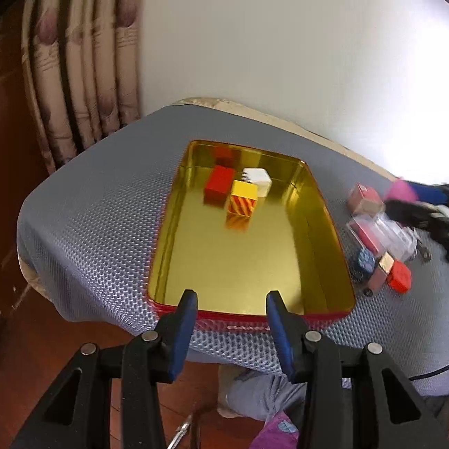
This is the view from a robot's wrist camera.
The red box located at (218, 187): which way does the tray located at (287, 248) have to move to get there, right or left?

left

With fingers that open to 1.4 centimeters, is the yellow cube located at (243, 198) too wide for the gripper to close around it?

yes

